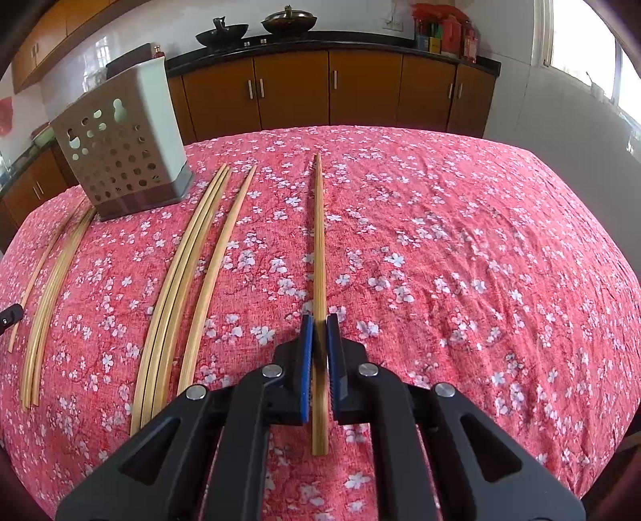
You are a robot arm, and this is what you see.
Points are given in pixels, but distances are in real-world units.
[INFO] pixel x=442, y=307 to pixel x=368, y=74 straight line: 1.371 metres
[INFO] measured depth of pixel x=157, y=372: 0.106 metres
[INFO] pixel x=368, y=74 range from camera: 1.029 metres
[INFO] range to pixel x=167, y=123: 0.170 metres
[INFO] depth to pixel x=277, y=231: 0.180 metres
